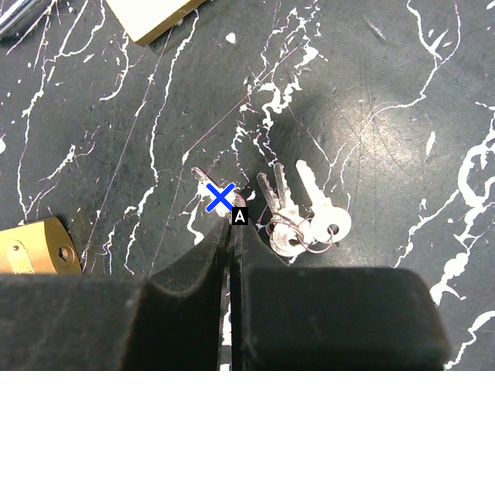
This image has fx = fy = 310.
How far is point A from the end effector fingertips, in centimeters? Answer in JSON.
{"answer_cm": 1.6}

